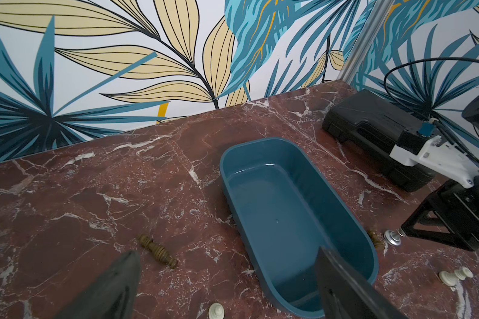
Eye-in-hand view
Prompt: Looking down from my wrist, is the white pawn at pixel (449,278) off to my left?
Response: no

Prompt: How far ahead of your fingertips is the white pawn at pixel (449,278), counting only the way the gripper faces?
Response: approx. 13.3 centimeters

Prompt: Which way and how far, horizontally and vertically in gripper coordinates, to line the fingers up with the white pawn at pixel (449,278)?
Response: 35.2 centimeters to the right, 23.9 centimeters down

